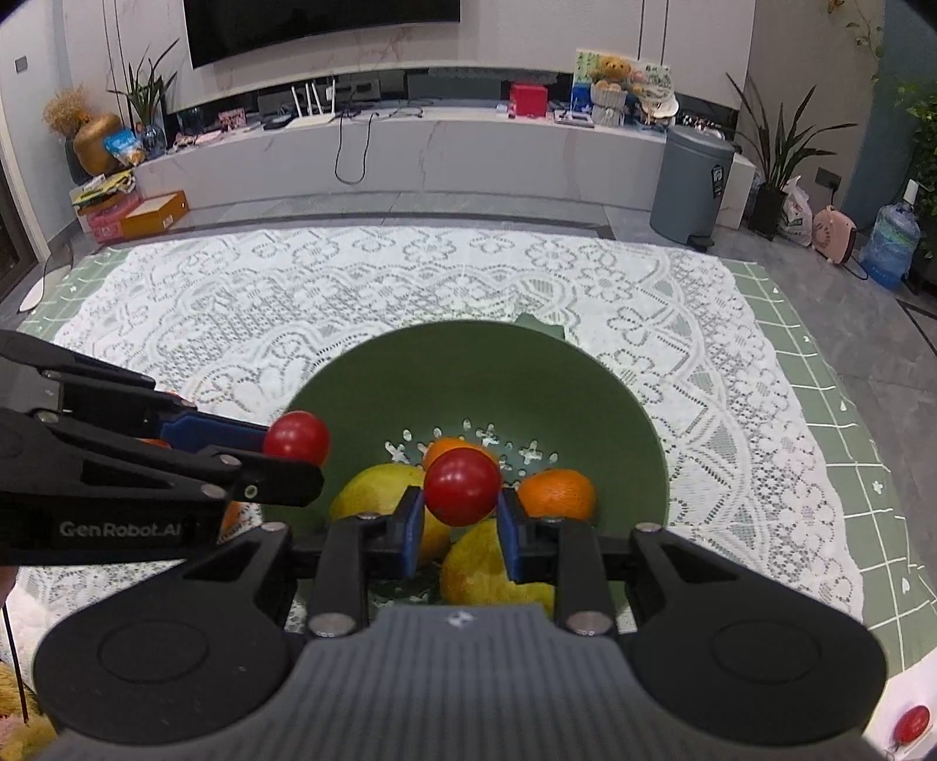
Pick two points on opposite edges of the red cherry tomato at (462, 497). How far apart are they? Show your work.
Real size ≈ 2.7 cm
Opposite edges: (462, 448), (462, 525)
Size in pixels = 525 − 448 = 77 px
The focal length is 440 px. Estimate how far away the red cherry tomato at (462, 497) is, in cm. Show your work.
Depth = focal length × real size ÷ size in pixels = 440 × 2.7 ÷ 77 = 15.4 cm
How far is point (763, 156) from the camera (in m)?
1.34
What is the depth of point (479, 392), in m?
0.29
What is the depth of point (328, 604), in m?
0.06
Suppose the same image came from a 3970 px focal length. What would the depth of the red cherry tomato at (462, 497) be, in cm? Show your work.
Depth = focal length × real size ÷ size in pixels = 3970 × 2.7 ÷ 77 = 139.2 cm
